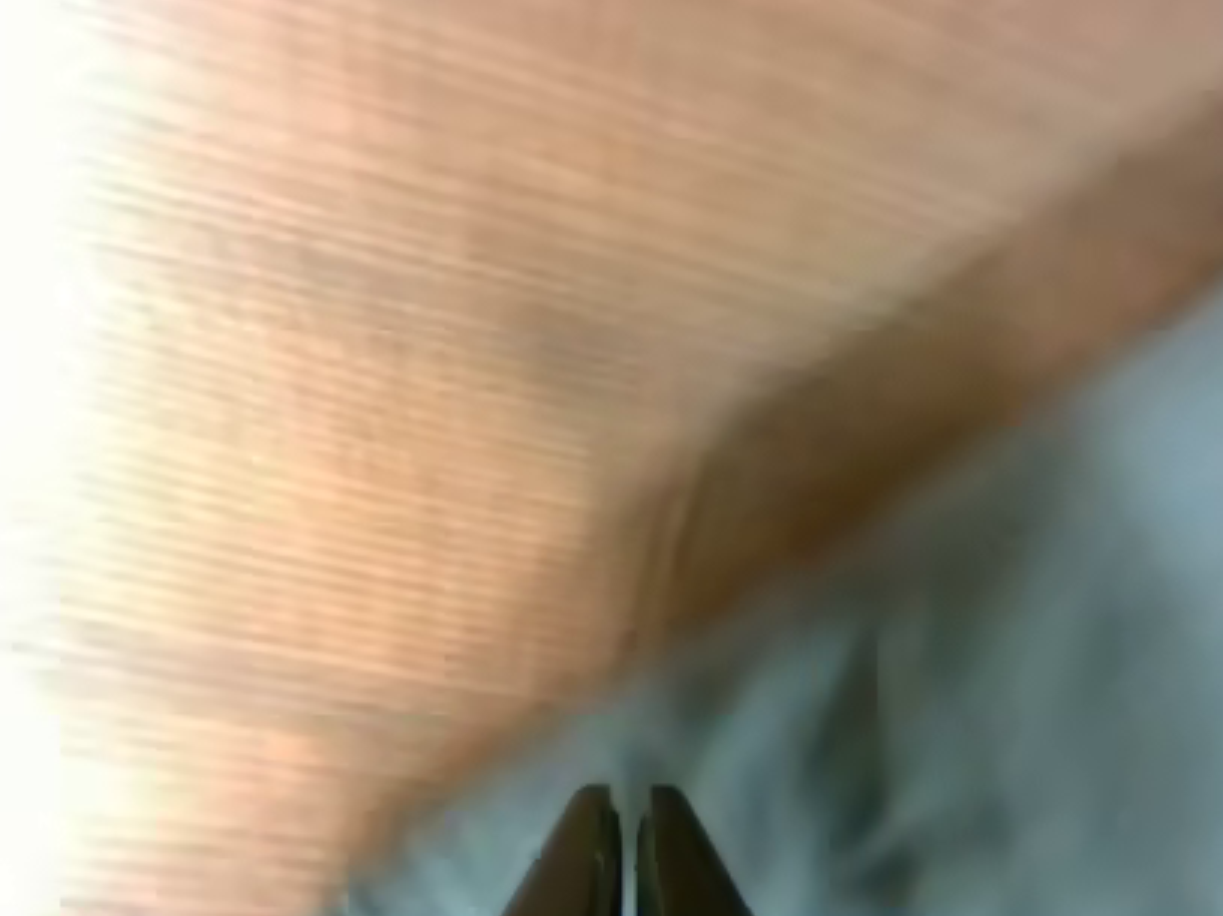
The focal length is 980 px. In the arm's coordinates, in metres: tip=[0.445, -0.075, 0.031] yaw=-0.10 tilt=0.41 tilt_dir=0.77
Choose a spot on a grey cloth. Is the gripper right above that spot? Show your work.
Grey cloth: pixel (1134, 761)
Where the gripper would land: (548, 681)
Error right in the image ≈ 0.106 m
Error up in the image ≈ -0.025 m
Image right, in the arm's axes = (cos(yaw), sin(yaw)) = (cos(-0.10), sin(-0.10)) = (0.995, -0.100)
Image up, in the arm's axes = (-sin(yaw), cos(yaw)) = (0.100, 0.995)
Move = error right × image right + error up × image up = 0.106 × (0.995, -0.100) + (-0.025) × (0.100, 0.995) = (0.103, -0.035) m
New position = tip + move = (0.445, -0.075) + (0.103, -0.035) = (0.548, -0.110) m
Distance to move = √(0.103² + (-0.035)²) = 0.109 m
Lined up (within 0.02 m)? 0.109 ≥ 0.02, so no
